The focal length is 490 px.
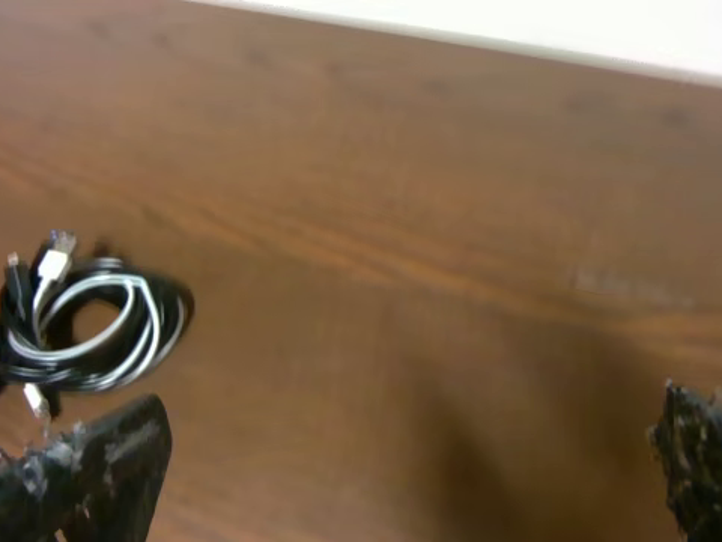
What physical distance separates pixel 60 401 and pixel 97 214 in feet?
0.49

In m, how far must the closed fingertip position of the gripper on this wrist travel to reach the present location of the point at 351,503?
0.16

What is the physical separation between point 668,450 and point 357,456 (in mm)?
185

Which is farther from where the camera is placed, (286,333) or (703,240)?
(703,240)

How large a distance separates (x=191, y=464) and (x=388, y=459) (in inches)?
3.91

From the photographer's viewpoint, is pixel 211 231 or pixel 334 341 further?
pixel 211 231

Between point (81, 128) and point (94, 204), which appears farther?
point (81, 128)

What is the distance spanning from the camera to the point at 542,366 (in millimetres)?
277

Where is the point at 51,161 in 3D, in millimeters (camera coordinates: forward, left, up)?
(414, 248, 88)

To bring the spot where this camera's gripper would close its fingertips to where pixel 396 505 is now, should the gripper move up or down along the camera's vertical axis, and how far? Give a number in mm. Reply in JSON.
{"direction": "down", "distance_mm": 79}

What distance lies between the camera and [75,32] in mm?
561

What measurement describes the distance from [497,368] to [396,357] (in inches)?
2.32

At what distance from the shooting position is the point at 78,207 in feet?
1.24

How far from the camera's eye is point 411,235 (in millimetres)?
346

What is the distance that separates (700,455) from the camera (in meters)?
0.08

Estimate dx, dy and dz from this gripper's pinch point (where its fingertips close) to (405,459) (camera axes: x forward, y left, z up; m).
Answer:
(0.153, -0.015, -0.062)

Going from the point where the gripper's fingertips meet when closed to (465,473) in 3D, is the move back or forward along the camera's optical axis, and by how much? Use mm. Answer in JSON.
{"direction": "forward", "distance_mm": 147}

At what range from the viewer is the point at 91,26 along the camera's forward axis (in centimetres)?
57.1

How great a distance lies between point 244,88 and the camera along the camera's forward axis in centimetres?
47.7

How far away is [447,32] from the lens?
0.53 meters

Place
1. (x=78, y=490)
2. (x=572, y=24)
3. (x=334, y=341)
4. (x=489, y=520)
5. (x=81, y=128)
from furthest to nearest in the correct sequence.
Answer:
1. (x=572, y=24)
2. (x=81, y=128)
3. (x=334, y=341)
4. (x=489, y=520)
5. (x=78, y=490)

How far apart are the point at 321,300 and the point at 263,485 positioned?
0.11 metres

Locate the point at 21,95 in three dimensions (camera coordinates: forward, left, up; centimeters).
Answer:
(48.1, 31.5, 16.4)

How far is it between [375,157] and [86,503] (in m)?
0.36

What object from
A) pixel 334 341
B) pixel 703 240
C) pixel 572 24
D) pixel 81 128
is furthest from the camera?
pixel 572 24

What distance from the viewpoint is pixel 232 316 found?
1.016 ft

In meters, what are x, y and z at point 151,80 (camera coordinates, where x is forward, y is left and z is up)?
(0.491, 0.203, 0.186)
